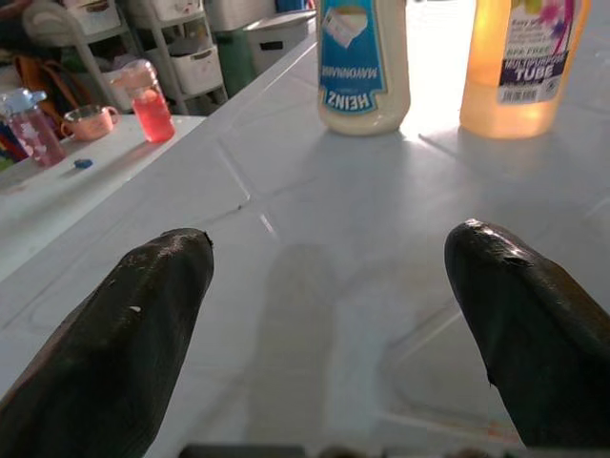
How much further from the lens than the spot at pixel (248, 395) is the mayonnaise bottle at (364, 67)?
10.8 centimeters
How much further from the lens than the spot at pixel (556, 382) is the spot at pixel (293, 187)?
14.9 centimeters
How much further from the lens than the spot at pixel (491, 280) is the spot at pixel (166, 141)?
88.4 centimeters
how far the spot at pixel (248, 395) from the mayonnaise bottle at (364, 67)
18.8 centimeters
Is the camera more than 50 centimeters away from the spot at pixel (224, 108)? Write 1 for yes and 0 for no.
0
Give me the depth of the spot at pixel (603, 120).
22.9 centimeters
